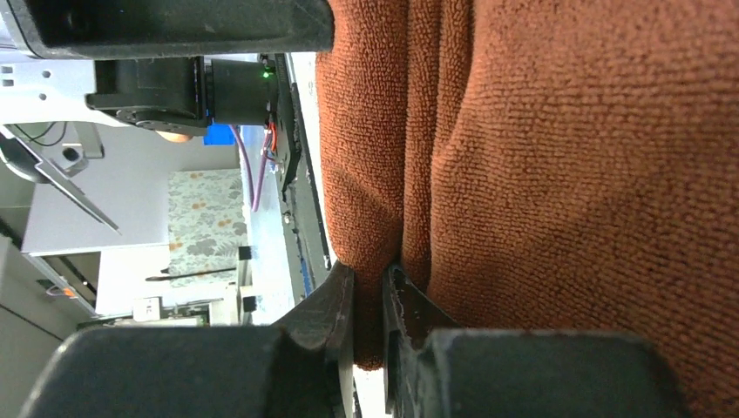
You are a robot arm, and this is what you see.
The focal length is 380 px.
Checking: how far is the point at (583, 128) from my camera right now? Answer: About 6.8 cm.
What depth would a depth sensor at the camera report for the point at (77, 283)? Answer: About 329.0 cm.
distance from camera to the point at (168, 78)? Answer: About 31.6 cm.
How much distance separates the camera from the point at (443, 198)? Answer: About 9.8 cm.
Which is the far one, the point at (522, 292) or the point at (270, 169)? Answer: The point at (270, 169).
